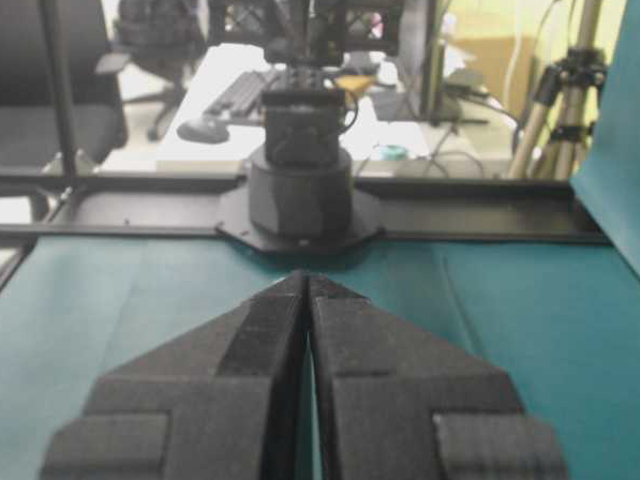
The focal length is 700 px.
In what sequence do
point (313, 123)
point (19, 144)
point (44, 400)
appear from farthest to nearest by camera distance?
1. point (19, 144)
2. point (313, 123)
3. point (44, 400)

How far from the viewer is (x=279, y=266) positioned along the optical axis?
2.437 feet

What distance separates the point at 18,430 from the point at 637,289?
23.67 inches

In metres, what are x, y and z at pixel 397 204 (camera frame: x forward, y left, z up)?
(0.894, -0.098, 0.046)

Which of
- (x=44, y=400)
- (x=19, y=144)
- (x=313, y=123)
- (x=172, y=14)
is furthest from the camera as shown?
(x=172, y=14)

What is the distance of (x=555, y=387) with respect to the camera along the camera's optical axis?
0.585m

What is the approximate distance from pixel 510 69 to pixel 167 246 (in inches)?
84.81

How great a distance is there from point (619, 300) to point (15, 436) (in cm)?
57.0

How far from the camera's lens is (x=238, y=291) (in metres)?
0.694

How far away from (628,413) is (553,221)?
348 millimetres

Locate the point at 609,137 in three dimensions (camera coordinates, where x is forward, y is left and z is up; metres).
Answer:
(0.873, -0.359, 0.127)

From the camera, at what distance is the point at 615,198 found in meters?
0.834

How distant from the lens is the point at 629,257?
769mm

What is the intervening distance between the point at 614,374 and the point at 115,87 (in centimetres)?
175.8

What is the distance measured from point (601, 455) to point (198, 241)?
463 millimetres

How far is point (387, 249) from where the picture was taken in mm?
781

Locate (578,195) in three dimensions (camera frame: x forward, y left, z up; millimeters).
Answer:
(911, -335, 58)

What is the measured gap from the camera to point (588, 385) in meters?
0.589

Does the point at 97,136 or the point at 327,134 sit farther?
the point at 97,136

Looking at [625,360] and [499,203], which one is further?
[499,203]

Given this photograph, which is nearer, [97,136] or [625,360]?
[625,360]

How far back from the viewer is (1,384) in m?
0.561

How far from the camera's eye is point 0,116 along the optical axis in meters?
1.904
